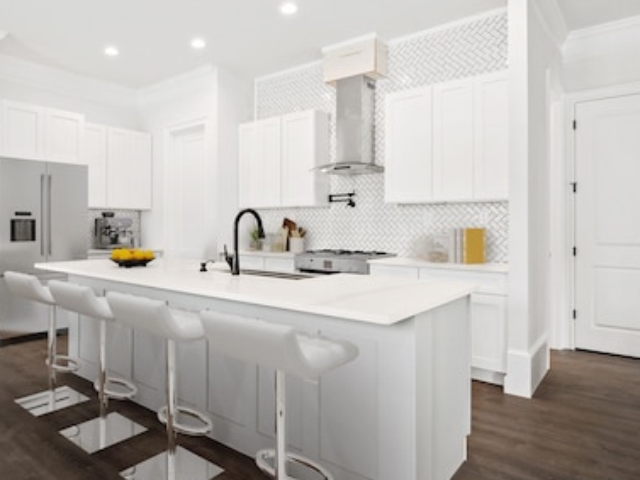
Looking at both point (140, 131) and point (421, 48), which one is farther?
point (140, 131)

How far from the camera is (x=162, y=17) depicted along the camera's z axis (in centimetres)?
400

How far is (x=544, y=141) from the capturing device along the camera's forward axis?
401 centimetres

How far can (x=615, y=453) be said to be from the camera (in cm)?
267

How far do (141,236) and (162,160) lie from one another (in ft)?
3.54

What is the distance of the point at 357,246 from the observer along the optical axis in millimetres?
5004

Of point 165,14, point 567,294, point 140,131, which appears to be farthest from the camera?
point 140,131

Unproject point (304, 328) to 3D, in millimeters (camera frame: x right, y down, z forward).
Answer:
(-78, 380, 2092)

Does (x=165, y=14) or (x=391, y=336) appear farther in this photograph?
(x=165, y=14)

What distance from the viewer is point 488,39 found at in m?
4.26

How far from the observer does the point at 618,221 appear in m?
4.61

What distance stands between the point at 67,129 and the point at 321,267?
3205 millimetres

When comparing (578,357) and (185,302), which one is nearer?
(185,302)

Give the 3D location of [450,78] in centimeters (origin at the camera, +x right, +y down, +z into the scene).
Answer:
(111, -141, 443)

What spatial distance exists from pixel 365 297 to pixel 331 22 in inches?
123

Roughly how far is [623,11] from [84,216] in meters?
5.27

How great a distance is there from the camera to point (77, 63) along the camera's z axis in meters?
4.97

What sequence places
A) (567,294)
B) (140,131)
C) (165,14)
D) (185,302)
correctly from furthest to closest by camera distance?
(140,131) > (567,294) > (165,14) > (185,302)

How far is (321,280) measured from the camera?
2.48 metres

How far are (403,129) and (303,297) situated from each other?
2.79 meters

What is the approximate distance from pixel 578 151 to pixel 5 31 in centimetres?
530

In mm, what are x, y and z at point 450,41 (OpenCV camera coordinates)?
(1106, -1740, 4431)

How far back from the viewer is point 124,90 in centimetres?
599
